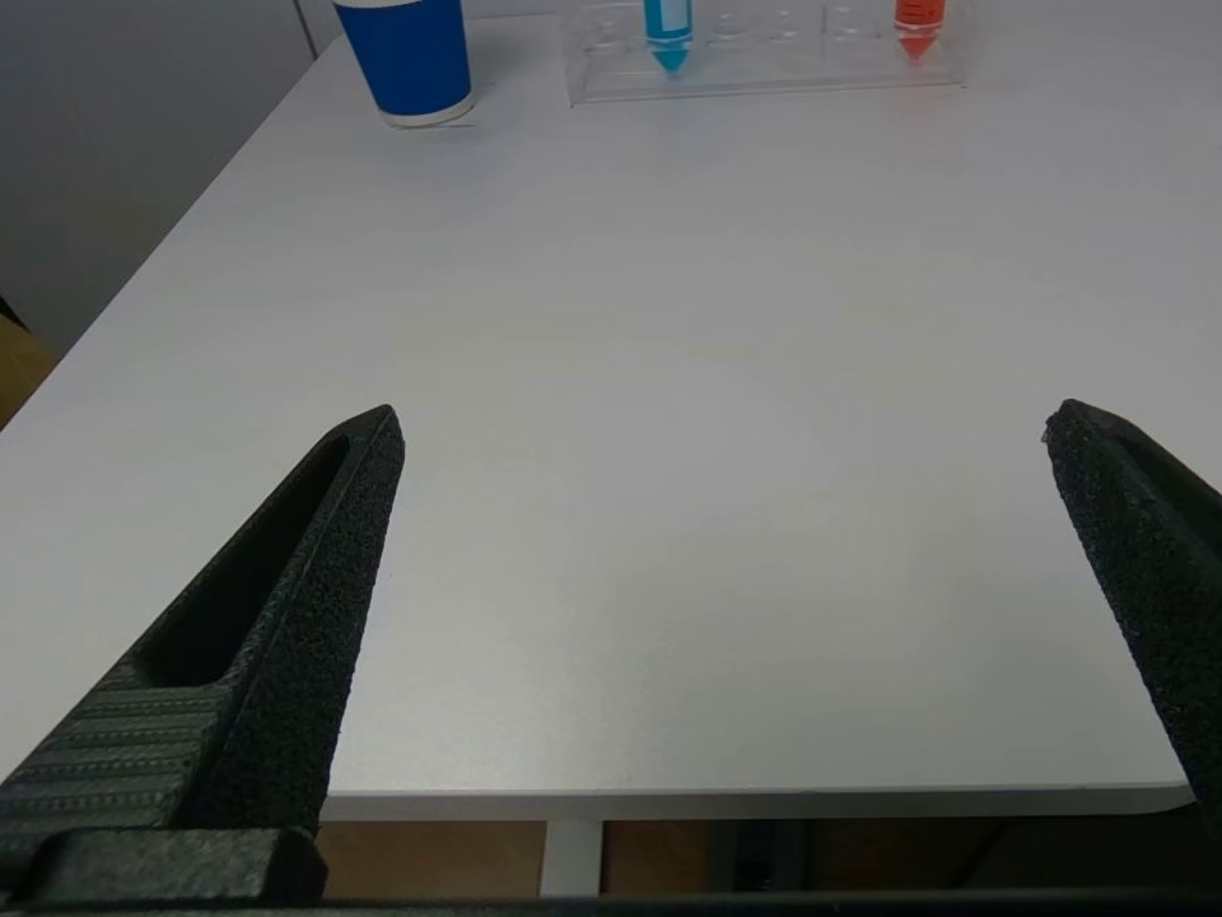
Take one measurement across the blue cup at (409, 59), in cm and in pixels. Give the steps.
True size ~ 6.2 cm
Opposite edges: (361, 65), (467, 53)
Size in the image = sqrt((467 - 361)**2 + (65 - 53)**2) = 107 px
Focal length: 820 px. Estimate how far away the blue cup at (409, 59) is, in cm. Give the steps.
Distance = focal length * true size / size in the image = 820 * 6.2 / 107 = 47.5 cm
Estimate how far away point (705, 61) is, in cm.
51.7
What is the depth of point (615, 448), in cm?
30.5
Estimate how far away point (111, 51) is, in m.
0.687
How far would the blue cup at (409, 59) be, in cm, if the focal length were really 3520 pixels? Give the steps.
Distance = focal length * true size / size in the image = 3520 * 6.2 / 107 = 204.0 cm
